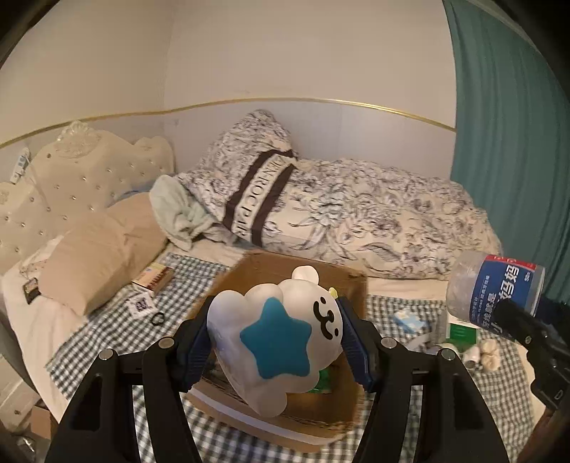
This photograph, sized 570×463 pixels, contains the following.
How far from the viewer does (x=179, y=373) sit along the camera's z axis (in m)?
0.061

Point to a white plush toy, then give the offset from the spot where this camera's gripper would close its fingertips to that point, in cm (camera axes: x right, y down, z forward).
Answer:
(274, 342), offset (0.0, 0.0, -5.8)

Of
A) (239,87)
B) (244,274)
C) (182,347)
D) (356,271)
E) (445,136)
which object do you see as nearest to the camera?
(182,347)

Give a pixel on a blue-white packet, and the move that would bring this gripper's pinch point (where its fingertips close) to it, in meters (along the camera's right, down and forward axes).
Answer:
(410, 318), offset (0.316, 0.139, 0.297)

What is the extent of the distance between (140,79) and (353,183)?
1663 millimetres

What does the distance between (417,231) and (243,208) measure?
53.5 centimetres

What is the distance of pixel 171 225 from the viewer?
67.0cm

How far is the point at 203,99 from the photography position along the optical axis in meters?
1.274

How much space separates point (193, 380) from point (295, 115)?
1.376m

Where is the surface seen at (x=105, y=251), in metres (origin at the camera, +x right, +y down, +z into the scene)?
(-0.473, 0.019, 0.473)

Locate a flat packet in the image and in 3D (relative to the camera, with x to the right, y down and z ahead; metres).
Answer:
(153, 278), at (-0.324, 0.089, 0.514)

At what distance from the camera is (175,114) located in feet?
4.533

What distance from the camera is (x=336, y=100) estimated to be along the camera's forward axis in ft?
3.415

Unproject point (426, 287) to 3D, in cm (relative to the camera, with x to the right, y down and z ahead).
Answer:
(45.7, 13.1, 54.5)

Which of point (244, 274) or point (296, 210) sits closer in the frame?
point (244, 274)

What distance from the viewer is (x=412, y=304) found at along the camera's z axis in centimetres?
48.9

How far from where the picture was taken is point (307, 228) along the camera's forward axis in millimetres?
584

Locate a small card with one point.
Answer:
[141, 305]

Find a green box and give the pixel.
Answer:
(461,333)

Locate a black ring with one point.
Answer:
[157,318]

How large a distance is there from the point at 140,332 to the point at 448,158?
1613 mm

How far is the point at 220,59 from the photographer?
3.589ft

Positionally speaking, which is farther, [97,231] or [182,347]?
[97,231]
